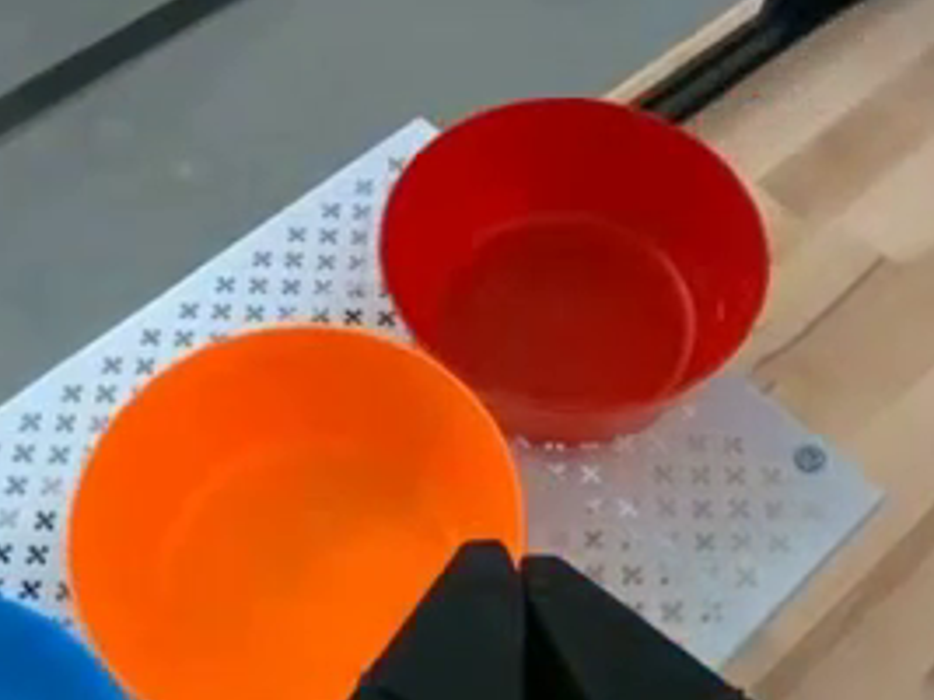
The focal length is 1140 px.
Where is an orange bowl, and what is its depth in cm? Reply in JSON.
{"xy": [302, 463], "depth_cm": 34.5}
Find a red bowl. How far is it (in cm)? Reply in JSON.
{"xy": [575, 232], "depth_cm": 39.8}
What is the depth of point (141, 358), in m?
0.38
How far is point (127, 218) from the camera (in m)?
1.66
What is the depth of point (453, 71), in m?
1.81
